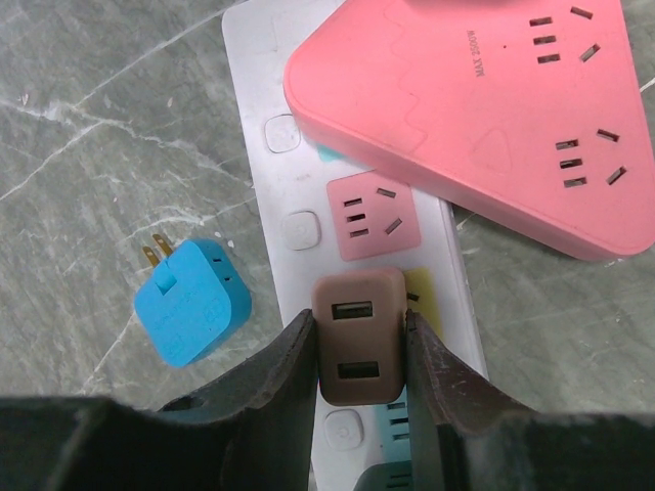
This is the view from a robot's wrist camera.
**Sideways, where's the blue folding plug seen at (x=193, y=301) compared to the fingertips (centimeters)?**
Left: 10.2 cm.

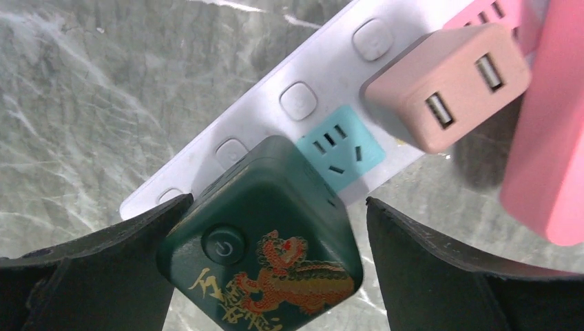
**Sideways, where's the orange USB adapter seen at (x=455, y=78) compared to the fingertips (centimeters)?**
Right: 5.6 cm.

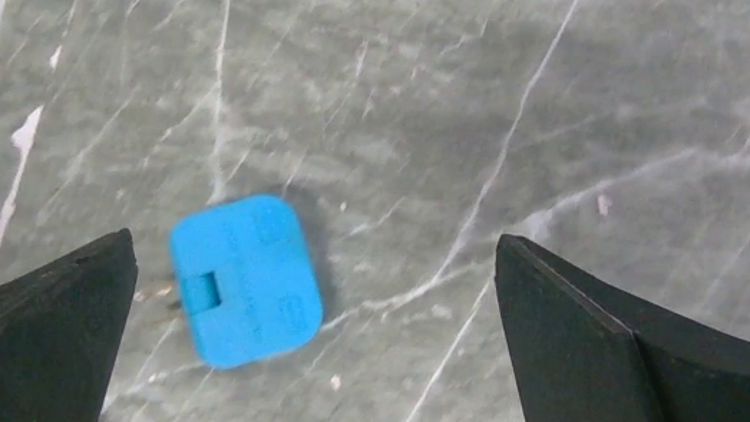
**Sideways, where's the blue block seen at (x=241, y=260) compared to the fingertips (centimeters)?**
Left: 3.5 cm.

